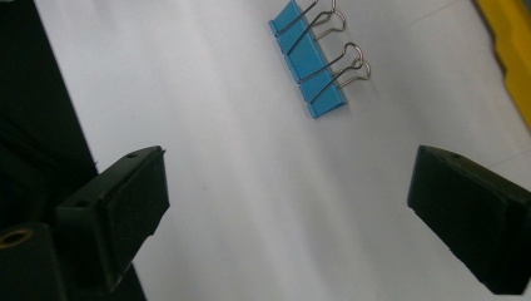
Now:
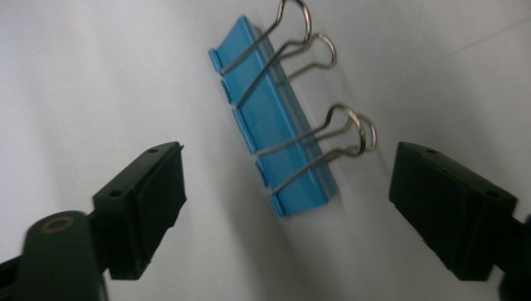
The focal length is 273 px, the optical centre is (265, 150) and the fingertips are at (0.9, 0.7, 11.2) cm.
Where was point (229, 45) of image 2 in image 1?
[282, 17]
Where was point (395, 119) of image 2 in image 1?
[381, 60]
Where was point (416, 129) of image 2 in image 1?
[394, 64]
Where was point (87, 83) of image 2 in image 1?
[188, 43]
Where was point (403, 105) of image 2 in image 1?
[386, 51]
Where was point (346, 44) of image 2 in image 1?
[352, 16]
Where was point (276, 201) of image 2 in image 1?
[310, 108]
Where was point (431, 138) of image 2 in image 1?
[404, 72]
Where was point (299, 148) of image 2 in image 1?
[326, 73]
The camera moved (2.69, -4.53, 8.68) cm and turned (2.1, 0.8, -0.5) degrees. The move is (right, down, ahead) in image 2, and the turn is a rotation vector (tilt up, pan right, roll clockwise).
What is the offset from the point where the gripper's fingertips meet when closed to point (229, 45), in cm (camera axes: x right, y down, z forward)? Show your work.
Match in image 1: (282, 17)
Lens distortion: small
With the camera's turn undone = (282, 17) rotated by (-2.1, -0.8, 0.5) degrees = (279, 29)
Shift in x = 279 - 229 = 50 px
Pixels from centre = 279 - 265 = 14 px
Depth = (focal length · move right - pixels from centre · move ahead) / shift = (273 · 2.69 - 14 · 8.68) / 50 = (734.37 - 121.52) / 50 = 612.85 / 50 = 12.3 cm
Right of the camera = (x - centre x) · depth / focal length = (229 - 265) · 12.3 / 273 = -1.6 cm
Down from the camera = (y - centre y) · depth / focal length = (45 - 150) · 12.3 / 273 = -4.7 cm
Offset = (right, down, depth) - fingertips = (-1.6, -4.7, 12.3) - (0.9, 0.7, 11.2) = (-2.5, -5.4, 1.1) cm
Between the fingers? no
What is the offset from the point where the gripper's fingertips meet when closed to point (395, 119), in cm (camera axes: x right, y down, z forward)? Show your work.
Match in image 1: (381, 60)
Lens distortion: small
With the camera's turn undone = (381, 60) rotated by (-2.1, -0.8, 0.5) degrees = (376, 72)
Shift in y = 72 - 119 = -47 px
Pixels from centre = 72 - 150 = -78 px
Depth = (focal length · move down - pixels from centre · move ahead) / shift = (273 · (-4.53) - (-78) · 8.68) / (-47) = (-1236.69 - (-677.04)) / (-47) = -559.65 / (-47) = 11.9 cm
Right of the camera = (x - centre x) · depth / focal length = (395 - 265) · 11.9 / 273 = 5.7 cm
Down from the camera = (y - centre y) · depth / focal length = (119 - 150) · 11.9 / 273 = -1.4 cm
Offset = (right, down, depth) - fingertips = (5.7, -1.4, 11.9) - (0.9, 0.7, 11.2) = (4.8, -2.1, 0.7) cm
Between the fingers? maybe
